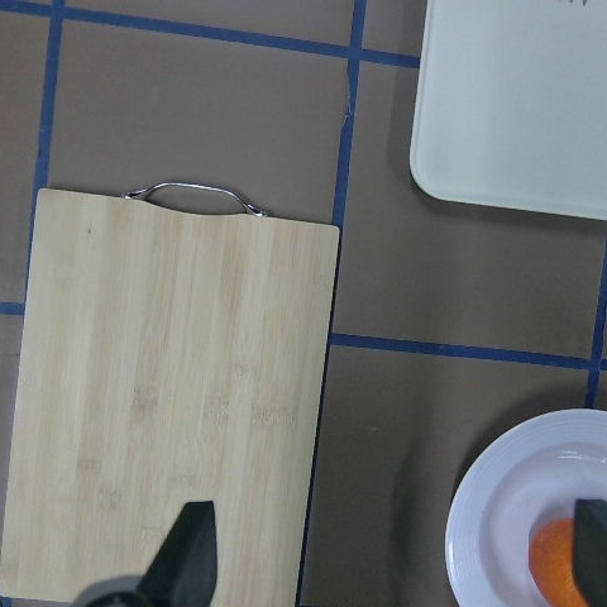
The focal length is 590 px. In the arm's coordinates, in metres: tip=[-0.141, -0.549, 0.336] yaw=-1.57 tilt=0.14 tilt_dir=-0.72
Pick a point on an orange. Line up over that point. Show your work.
Orange: pixel (551, 543)
Where the gripper would land: (324, 370)
Offset right in the image ~ 0.182 m
Offset up in the image ~ -0.142 m
Image right, in the arm's axes = (cos(yaw), sin(yaw)) = (cos(-1.57), sin(-1.57)) = (0.001, -1.000)
Image up, in the arm's axes = (-sin(yaw), cos(yaw)) = (1.000, 0.001)
Move = offset right * image right + offset up * image up = 0.182 * (0.001, -1.000) + (-0.142) * (1.000, 0.001) = (-0.142, -0.182) m
Goal = tip + move = (-0.141, -0.549) + (-0.142, -0.182) = (-0.283, -0.731) m
Length of the move = sqrt((-0.142)**2 + (-0.182)**2) = 0.231 m
Lined up before the move (within 0.02 m)? 0.231 >= 0.02, so no
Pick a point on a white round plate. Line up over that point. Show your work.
White round plate: pixel (558, 458)
Where the gripper would land: (324, 370)
Offset right in the image ~ 0.201 m
Offset up in the image ~ -0.080 m
Image right, in the arm's axes = (cos(yaw), sin(yaw)) = (cos(-1.57), sin(-1.57)) = (0.001, -1.000)
Image up, in the arm's axes = (-sin(yaw), cos(yaw)) = (1.000, 0.001)
Move = offset right * image right + offset up * image up = 0.201 * (0.001, -1.000) + (-0.080) * (1.000, 0.001) = (-0.080, -0.201) m
Goal = tip + move = (-0.141, -0.549) + (-0.080, -0.201) = (-0.221, -0.750) m
Length of the move = sqrt((-0.080)**2 + (-0.201)**2) = 0.216 m
Lined up before the move (within 0.02 m)? 0.216 >= 0.02, so no
